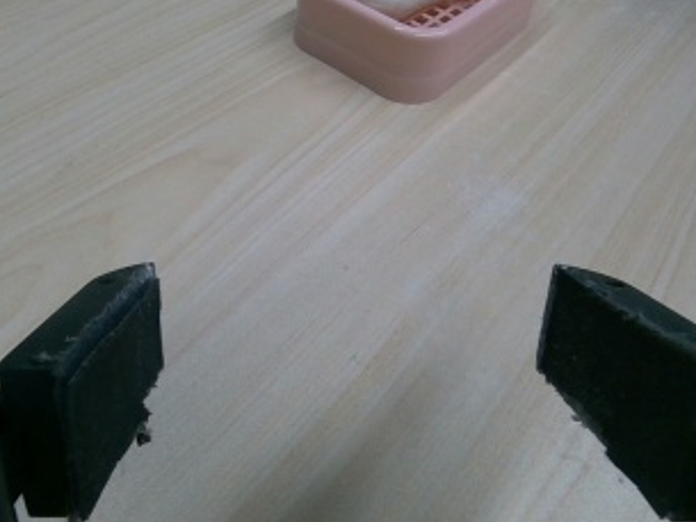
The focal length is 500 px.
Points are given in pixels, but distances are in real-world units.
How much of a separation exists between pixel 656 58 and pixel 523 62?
78mm

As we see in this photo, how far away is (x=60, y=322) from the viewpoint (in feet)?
0.229

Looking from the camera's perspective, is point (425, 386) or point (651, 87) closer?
point (425, 386)

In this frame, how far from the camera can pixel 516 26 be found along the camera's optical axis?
0.894 feet

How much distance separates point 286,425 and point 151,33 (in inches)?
8.39

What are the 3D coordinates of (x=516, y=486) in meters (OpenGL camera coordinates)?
(0.049, -0.066, -0.149)

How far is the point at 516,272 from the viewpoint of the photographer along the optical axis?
0.631ft

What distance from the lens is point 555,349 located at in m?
0.098

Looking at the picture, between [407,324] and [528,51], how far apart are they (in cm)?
18.6

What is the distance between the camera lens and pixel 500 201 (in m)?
0.211

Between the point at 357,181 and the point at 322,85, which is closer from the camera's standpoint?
the point at 357,181

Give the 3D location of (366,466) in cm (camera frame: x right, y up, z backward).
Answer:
(0.5, -6.1, -14.7)

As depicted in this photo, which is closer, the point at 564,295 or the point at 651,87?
the point at 564,295

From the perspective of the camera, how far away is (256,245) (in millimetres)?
184

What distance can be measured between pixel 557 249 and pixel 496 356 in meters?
0.057

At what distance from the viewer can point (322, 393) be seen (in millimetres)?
157

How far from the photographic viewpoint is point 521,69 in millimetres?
264
